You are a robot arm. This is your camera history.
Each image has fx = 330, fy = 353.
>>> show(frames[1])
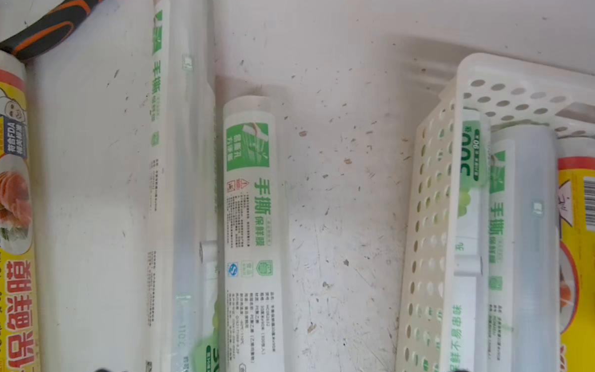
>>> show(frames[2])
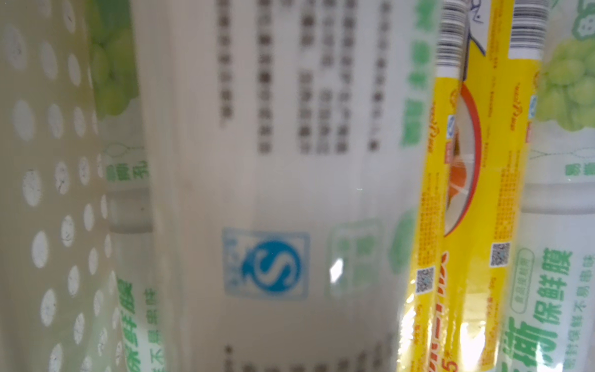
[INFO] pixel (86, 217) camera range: 98 mm
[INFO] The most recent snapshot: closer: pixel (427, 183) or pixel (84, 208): pixel (84, 208)
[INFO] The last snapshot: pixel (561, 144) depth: 150 mm
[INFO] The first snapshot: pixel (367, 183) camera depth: 288 mm
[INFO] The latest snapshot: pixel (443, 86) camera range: 135 mm
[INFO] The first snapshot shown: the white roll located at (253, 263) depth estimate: 215 mm
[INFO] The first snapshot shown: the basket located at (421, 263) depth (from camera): 242 mm
